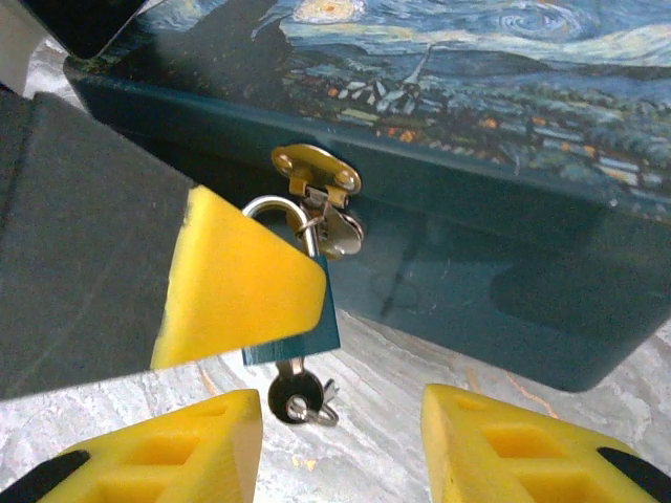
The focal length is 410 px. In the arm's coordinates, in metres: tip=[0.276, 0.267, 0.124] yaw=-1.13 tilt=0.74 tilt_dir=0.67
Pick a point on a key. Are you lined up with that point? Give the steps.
Key: at (293, 398)
Going straight down, the gripper lands at: (387, 385)
Gap right in the picture ≈ -0.013 m
Gap up in the picture ≈ 0.002 m
Picture right, in the arm's axes = (cos(yaw), sin(yaw)) = (cos(-1.13), sin(-1.13)) = (0.427, -0.904)
Picture up, in the arm's axes = (-sin(yaw), cos(yaw)) = (0.904, 0.427)
Move = gap right × picture right + gap up × picture up = -0.013 × (0.427, -0.904) + 0.002 × (0.904, 0.427) = (-0.004, 0.013) m
Goal = tip + move = (0.276, 0.267) + (-0.004, 0.013) = (0.272, 0.280) m
Distance to move = √((-0.004)² + 0.013²) = 0.014 m
Lined up (within 0.02 m)? 0.014 < 0.02, so yes
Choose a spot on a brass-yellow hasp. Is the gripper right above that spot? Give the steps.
Brass-yellow hasp: at (314, 167)
Going straight down, the gripper lands at: (387, 385)
Gap right in the picture ≈ -0.004 m
Gap up in the picture ≈ 0.058 m
Picture right, in the arm's axes = (cos(yaw), sin(yaw)) = (cos(-1.13), sin(-1.13)) = (0.427, -0.904)
Picture up, in the arm's axes = (-sin(yaw), cos(yaw)) = (0.904, 0.427)
Move = gap right × picture right + gap up × picture up = -0.004 × (0.427, -0.904) + 0.058 × (0.904, 0.427) = (0.051, 0.028) m
Goal = tip + move = (0.276, 0.267) + (0.051, 0.028) = (0.327, 0.295) m
Distance to move = √(0.051² + 0.028²) = 0.058 m
Lined up (within 0.02 m)? 0.058 ≥ 0.02, so no
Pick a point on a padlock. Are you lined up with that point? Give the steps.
Padlock: at (303, 342)
Going straight down, the gripper lands at: (387, 385)
Gap right in the picture ≈ -0.009 m
Gap up in the picture ≈ 0.015 m
Picture right, in the arm's axes = (cos(yaw), sin(yaw)) = (cos(-1.13), sin(-1.13)) = (0.427, -0.904)
Picture up, in the arm's axes = (-sin(yaw), cos(yaw)) = (0.904, 0.427)
Move = gap right × picture right + gap up × picture up = -0.009 × (0.427, -0.904) + 0.015 × (0.904, 0.427) = (0.010, 0.015) m
Goal = tip + move = (0.276, 0.267) + (0.010, 0.015) = (0.286, 0.282) m
Distance to move = √(0.010² + 0.015²) = 0.018 m
Lined up (within 0.02 m)? 0.018 < 0.02, so yes
